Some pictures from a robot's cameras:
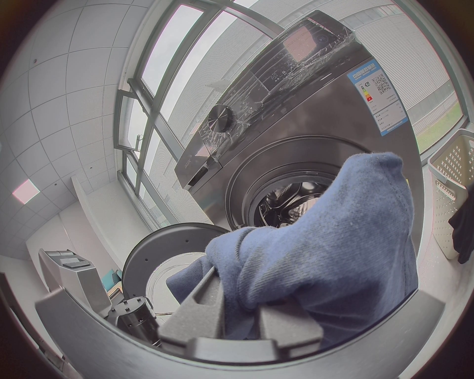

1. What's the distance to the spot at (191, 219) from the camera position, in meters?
2.13
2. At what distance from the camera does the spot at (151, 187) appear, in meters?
2.36
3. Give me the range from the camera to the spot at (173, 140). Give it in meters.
1.40
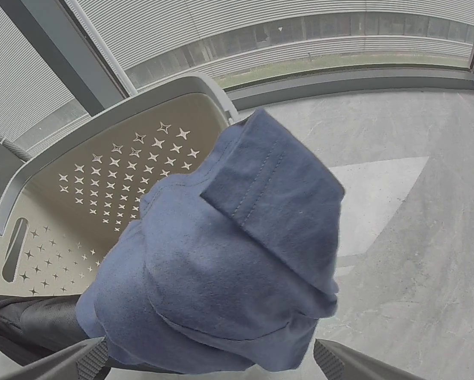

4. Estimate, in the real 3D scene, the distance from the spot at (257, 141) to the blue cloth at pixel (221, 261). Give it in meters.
0.06
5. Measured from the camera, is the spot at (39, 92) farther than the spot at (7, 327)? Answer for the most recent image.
yes
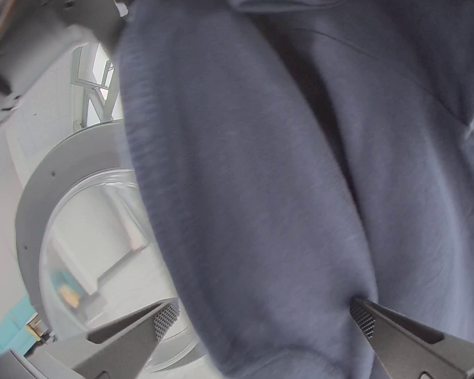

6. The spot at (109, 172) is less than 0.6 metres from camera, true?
yes
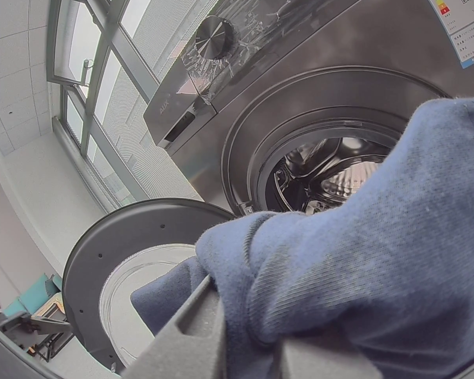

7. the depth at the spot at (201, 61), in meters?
0.26
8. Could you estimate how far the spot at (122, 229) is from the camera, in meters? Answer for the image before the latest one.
0.24
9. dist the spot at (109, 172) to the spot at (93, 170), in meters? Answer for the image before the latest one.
0.03
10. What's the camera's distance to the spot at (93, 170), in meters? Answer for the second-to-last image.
0.24
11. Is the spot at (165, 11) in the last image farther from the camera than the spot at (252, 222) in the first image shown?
yes
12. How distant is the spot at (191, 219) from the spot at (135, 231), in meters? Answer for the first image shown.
2.11
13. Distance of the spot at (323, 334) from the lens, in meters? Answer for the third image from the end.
0.35
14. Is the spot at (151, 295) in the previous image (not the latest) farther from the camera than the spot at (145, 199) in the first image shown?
no
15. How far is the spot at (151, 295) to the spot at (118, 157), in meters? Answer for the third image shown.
0.21
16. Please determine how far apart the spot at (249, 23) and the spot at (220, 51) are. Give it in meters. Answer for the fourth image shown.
0.05
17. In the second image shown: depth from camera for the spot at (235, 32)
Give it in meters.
0.65
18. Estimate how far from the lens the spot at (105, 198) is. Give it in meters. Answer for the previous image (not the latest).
0.24
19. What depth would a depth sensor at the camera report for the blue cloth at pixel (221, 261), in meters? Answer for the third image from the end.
0.10
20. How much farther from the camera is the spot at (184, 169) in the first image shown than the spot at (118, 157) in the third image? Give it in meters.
0.14
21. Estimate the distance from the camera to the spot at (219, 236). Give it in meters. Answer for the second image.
0.10
